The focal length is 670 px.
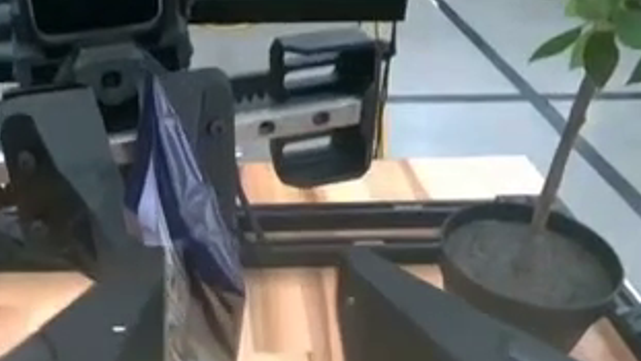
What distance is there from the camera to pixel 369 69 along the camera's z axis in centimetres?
23.8

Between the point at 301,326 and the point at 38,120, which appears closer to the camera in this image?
the point at 38,120

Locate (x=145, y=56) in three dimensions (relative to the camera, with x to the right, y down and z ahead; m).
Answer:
(-0.057, -0.040, 0.209)

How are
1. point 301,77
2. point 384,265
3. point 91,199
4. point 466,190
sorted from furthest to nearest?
point 466,190
point 301,77
point 91,199
point 384,265

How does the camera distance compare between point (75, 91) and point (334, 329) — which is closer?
point (75, 91)

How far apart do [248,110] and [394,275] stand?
0.143m

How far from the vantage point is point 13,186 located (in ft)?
0.623

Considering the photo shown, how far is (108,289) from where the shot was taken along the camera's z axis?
0.271ft

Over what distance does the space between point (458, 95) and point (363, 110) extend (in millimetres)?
2774

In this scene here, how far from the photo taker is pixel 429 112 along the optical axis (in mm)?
2800

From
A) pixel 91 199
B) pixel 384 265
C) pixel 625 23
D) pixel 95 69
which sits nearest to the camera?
pixel 384 265

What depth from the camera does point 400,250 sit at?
0.635 metres

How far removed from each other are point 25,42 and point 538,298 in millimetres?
376

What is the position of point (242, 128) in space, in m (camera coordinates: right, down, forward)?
(-0.027, -0.017, 0.226)

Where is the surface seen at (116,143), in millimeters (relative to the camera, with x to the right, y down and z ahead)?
(-63, -11, 200)

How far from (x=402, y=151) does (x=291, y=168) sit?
2.270 meters

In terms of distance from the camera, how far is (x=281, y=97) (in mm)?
235

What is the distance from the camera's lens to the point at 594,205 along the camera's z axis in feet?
7.586

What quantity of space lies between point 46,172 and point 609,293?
0.411 meters

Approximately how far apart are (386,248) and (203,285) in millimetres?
516

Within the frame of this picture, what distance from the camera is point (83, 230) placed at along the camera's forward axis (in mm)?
183

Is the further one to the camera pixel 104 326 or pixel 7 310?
pixel 7 310

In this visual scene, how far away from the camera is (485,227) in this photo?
0.548 metres
